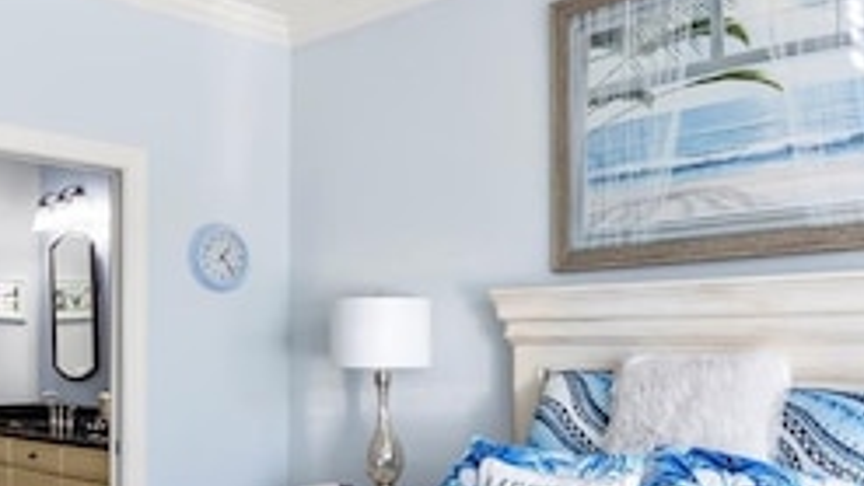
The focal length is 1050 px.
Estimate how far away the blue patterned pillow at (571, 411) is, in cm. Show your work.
Edge pixels: (533, 412), (610, 412)
Actual span ≈ 23.2 cm
Span in the image = 610 - 533 = 77 px
Distance from the camera = focal length · actual span / span in the image = 1050 · 23.2 / 77 = 316.4 cm
